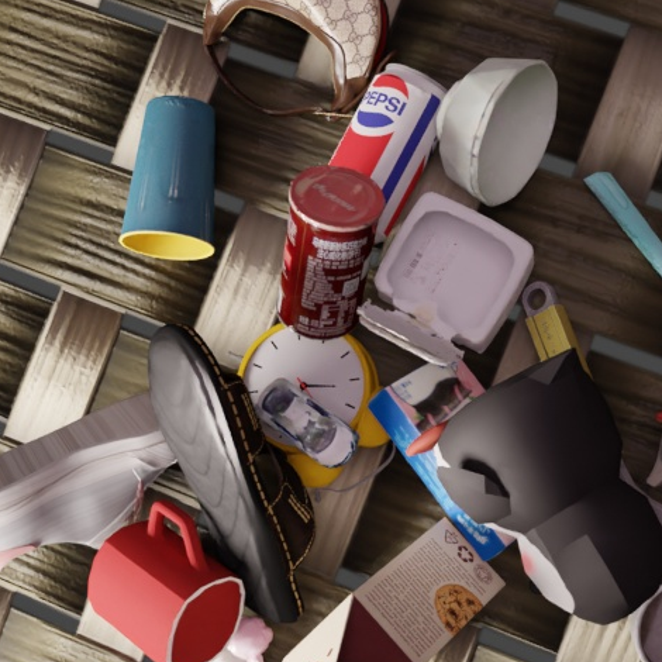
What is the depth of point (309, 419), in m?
0.99
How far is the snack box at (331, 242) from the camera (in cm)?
99.7
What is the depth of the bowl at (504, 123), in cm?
102.1
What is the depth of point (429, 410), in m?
0.99
